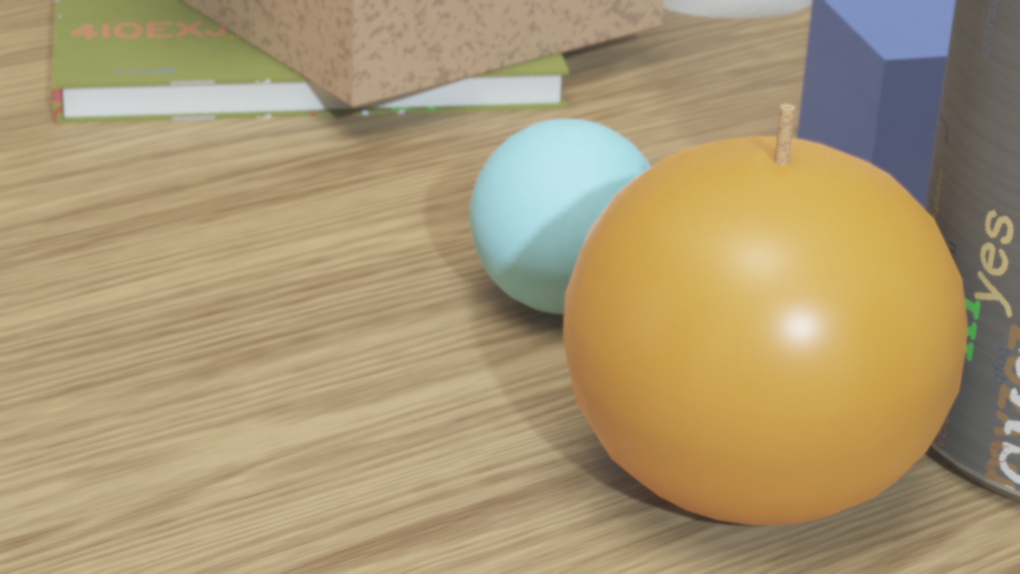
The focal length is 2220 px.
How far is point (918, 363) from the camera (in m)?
0.364
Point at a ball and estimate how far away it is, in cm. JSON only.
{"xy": [546, 205], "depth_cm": 43.5}
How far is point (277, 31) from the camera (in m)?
0.539
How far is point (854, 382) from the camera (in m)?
0.359
